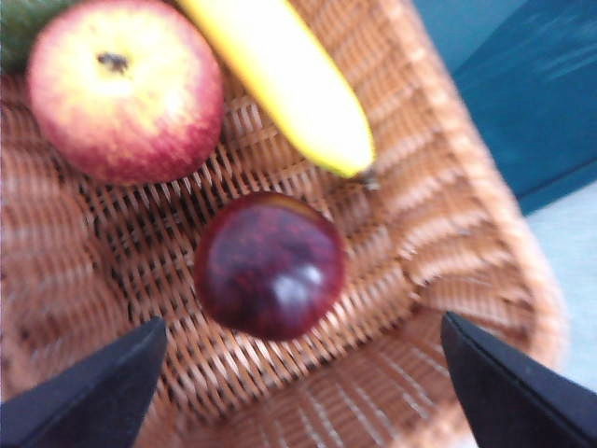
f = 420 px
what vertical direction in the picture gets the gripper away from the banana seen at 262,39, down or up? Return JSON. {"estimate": "down"}
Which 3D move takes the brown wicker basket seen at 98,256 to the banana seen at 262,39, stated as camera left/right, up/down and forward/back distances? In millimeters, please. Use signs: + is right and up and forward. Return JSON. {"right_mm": 77, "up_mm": 94, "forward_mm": -13}
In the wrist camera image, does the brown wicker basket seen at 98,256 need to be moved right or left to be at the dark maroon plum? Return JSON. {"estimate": "right"}
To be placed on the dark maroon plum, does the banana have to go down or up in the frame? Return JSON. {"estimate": "down"}
